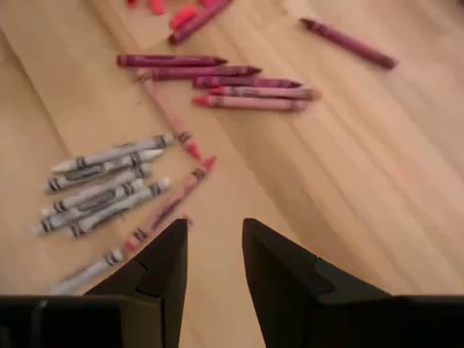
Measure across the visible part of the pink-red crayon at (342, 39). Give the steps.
True size ≈ 9.0 cm
Edges: (301, 19), (394, 66)
Size in the image = √((394 − 301)² + (66 − 19)²) = 104 px
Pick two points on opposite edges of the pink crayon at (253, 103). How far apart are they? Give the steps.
True size ≈ 9.1 cm
Edges: (193, 100), (306, 106)
Size in the image = √((306 − 193)² + (106 − 100)²) = 113 px
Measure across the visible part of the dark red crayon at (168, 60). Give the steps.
True size ≈ 9.1 cm
Edges: (117, 60), (226, 62)
Size in the image = √((226 − 117)² + (62 − 60)²) = 109 px
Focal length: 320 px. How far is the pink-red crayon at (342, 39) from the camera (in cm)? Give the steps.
Depth = focal length × true size / size in the image = 320 × 9.0 / 104 = 27.7 cm
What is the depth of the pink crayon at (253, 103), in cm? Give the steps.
Depth = focal length × true size / size in the image = 320 × 9.1 / 113 = 25.8 cm
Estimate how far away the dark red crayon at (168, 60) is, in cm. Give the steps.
Depth = focal length × true size / size in the image = 320 × 9.1 / 109 = 26.7 cm
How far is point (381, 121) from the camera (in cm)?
25.9
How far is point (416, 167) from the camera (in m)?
0.25
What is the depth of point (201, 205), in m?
0.23
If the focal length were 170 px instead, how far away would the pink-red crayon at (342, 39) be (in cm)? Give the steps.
Depth = focal length × true size / size in the image = 170 × 9.0 / 104 = 14.7 cm
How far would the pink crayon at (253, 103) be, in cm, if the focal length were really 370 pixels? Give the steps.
Depth = focal length × true size / size in the image = 370 × 9.1 / 113 = 29.8 cm
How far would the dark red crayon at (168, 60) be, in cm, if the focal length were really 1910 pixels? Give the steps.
Depth = focal length × true size / size in the image = 1910 × 9.1 / 109 = 159.5 cm
